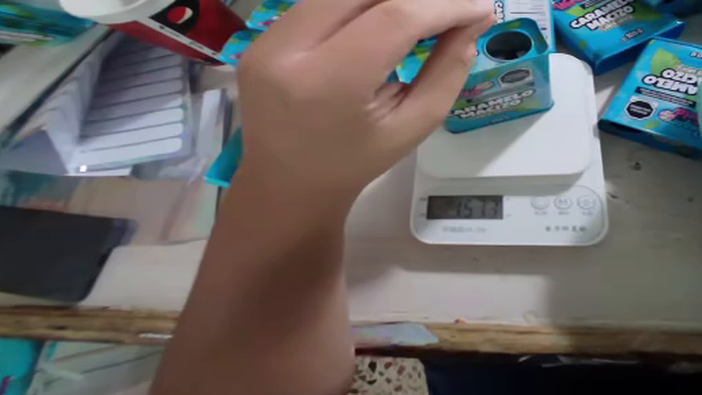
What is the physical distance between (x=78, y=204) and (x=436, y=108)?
425mm

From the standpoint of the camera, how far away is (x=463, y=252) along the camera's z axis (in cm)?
31.4

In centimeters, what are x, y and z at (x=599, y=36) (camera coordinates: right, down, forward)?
(17.5, -15.0, 26.1)

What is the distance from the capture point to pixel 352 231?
1.152 feet

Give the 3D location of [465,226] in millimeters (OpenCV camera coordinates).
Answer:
(76, 28, 297)

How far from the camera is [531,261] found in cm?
29.2

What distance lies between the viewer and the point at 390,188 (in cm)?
34.1

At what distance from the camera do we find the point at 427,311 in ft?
1.05

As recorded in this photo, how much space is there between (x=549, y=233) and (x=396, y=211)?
0.375ft

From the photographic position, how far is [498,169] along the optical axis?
28.0 centimetres

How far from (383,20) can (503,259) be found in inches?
9.40

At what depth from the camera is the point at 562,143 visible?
265mm

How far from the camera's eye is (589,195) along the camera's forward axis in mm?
261

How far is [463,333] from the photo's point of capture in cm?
29.5

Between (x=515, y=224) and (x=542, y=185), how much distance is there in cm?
3.9

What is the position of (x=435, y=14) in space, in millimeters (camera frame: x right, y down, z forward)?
(24, -75, 124)
